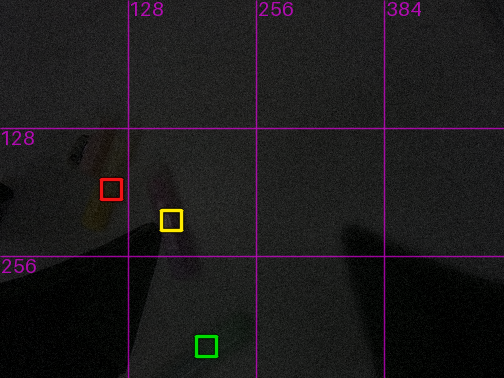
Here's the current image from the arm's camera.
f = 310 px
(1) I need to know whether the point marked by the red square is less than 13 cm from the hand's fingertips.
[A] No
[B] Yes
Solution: [A]
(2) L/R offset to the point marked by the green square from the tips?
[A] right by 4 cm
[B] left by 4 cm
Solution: [B]
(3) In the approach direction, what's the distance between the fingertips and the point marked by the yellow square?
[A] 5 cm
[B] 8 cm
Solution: [B]
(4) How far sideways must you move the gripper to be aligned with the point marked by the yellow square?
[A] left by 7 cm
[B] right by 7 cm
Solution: [A]
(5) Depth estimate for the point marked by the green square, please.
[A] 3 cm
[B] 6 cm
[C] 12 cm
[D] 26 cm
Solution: [D]
